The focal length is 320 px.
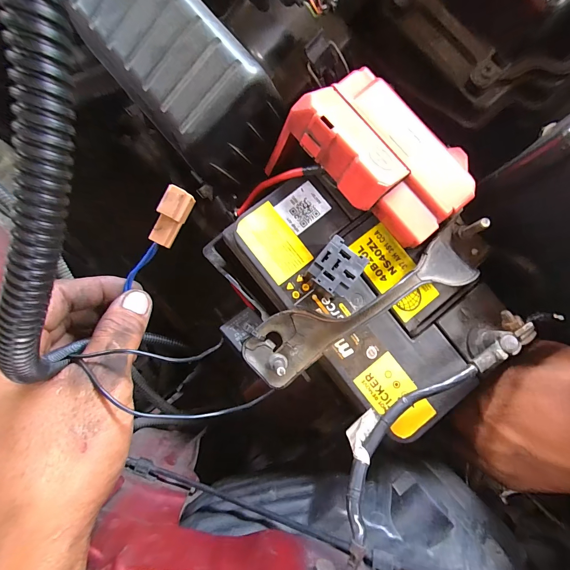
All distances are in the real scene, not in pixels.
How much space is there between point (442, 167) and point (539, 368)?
0.459 feet

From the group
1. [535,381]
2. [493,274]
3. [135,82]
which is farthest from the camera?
[493,274]

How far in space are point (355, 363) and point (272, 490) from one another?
0.120 m

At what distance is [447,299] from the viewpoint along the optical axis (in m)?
0.214

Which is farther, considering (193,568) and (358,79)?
(358,79)

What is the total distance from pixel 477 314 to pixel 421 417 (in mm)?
78

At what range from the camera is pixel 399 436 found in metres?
0.203

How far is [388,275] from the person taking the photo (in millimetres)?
216

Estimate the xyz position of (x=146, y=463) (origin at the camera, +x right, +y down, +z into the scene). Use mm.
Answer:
(-103, 133, 236)

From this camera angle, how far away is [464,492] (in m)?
0.225

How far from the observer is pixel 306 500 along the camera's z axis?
0.223 meters

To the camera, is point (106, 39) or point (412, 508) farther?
point (106, 39)

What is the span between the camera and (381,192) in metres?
0.184

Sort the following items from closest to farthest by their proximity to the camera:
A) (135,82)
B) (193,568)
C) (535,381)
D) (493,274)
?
(193,568) → (535,381) → (135,82) → (493,274)

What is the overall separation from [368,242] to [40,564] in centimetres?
22.0

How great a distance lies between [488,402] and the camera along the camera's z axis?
8.56 inches

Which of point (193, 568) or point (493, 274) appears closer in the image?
point (193, 568)

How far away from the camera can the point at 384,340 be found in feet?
0.691

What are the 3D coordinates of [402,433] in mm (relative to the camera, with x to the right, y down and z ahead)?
(75, 95, 204)

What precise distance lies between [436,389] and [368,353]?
4.4 centimetres

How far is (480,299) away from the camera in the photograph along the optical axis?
21.5 cm

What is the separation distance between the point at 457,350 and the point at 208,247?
7.72 inches

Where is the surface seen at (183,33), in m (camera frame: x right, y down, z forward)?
(-0.064, -0.158, 0.199)
